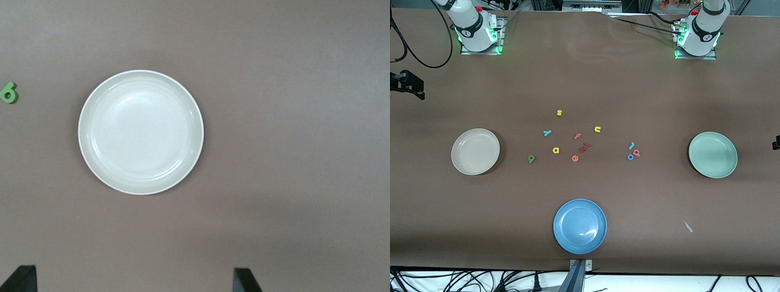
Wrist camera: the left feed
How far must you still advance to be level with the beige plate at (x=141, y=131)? 39.3 cm
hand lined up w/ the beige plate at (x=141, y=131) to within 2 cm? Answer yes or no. no
